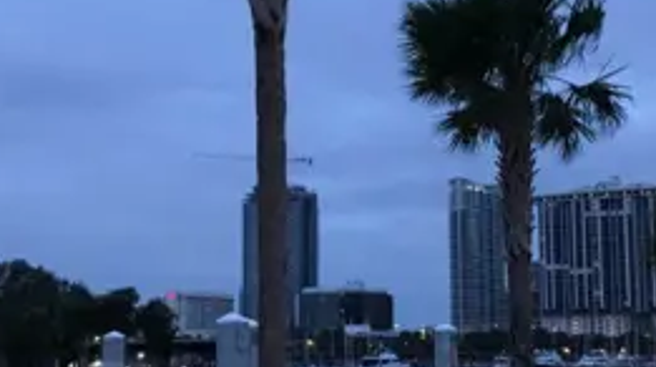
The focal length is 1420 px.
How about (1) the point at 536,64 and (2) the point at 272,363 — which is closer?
(2) the point at 272,363

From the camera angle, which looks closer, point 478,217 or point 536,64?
point 536,64

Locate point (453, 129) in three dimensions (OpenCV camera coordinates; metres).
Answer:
(1.55, -0.67, 17.39)

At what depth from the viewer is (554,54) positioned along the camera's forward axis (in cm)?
1666

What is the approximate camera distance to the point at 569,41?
1669 centimetres

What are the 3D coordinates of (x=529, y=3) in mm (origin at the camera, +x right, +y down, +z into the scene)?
(2317, -2070, 16212)

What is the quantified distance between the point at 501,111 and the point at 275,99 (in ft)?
19.7

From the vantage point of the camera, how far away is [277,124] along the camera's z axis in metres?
11.1

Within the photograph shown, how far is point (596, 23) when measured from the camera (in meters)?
16.9

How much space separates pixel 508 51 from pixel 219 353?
4.79 metres

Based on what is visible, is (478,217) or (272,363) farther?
(478,217)

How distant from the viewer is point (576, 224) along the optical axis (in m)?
65.2

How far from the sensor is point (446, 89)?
16941 millimetres

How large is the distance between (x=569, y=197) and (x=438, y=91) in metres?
43.0

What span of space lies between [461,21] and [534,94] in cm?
142

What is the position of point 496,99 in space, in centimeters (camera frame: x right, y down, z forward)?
(197, -99, 1655)

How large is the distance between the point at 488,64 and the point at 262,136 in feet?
19.3

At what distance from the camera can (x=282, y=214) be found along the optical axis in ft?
36.3

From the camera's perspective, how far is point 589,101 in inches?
685

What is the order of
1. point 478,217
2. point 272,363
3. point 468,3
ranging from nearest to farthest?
point 272,363 → point 468,3 → point 478,217

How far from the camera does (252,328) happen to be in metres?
16.9

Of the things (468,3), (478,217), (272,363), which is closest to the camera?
(272,363)

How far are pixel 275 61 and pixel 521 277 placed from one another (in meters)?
6.58
